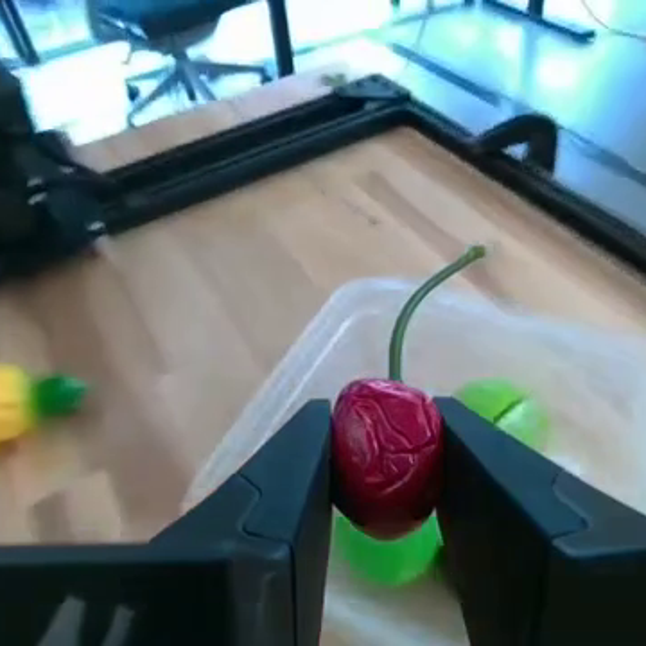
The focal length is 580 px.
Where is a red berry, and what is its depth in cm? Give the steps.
Position in the image: (386, 415)
Endpoints: (387, 381), (387, 539)
Apparent span = 539 − 381 = 158 px
Physical span ≈ 2.5 cm
Distance from the camera = focal length × physical span ÷ apparent span = 580 × 2.5 ÷ 158 = 9.2 cm
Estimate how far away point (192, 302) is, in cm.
42.5
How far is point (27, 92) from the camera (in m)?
0.408
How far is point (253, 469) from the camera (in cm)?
7.6
